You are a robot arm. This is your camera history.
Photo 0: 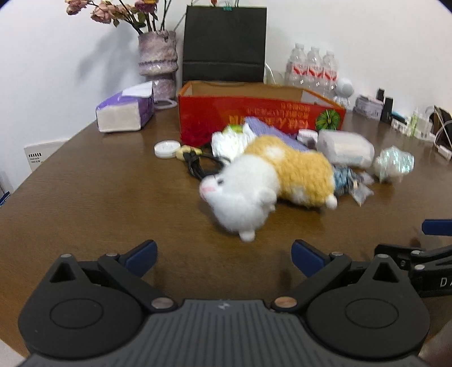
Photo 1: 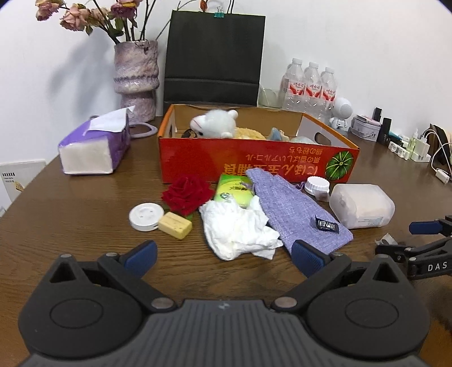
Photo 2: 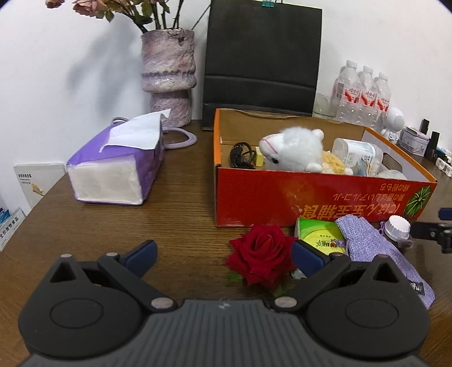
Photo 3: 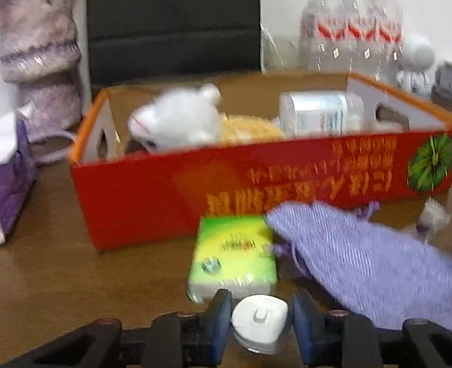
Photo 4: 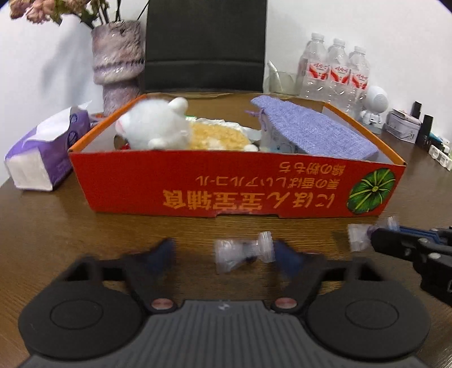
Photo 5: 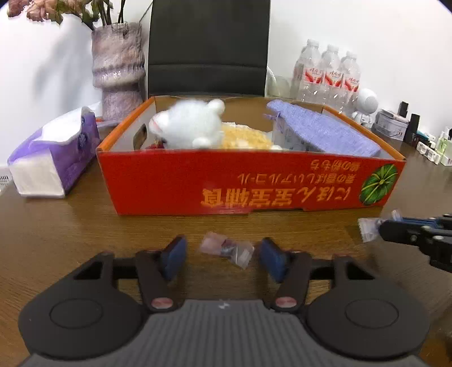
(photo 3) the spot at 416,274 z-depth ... 19.7 centimeters
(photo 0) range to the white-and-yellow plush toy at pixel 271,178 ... 17.9 centimeters
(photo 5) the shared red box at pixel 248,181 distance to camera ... 17.8 centimeters
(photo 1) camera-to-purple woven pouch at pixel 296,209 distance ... 25.1 centimeters
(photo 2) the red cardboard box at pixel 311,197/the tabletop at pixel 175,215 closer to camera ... The red cardboard box
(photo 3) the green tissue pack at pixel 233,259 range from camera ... 21.0 centimeters
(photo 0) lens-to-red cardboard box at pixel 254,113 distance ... 36.0 centimeters
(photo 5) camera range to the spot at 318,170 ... 17.8 centimeters
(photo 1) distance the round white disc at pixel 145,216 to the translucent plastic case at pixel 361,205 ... 26.9 centimeters
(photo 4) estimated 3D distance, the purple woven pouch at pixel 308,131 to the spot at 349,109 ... 39.9 centimeters
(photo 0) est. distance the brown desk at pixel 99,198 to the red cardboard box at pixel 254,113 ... 28.7 centimeters
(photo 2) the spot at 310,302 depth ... 6.0 centimeters
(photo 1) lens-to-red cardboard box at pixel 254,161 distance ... 29.6 centimeters
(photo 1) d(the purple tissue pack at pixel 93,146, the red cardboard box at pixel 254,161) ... 24.8 centimeters
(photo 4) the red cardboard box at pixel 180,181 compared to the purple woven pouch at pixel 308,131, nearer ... The red cardboard box
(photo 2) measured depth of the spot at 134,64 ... 48.5 centimeters
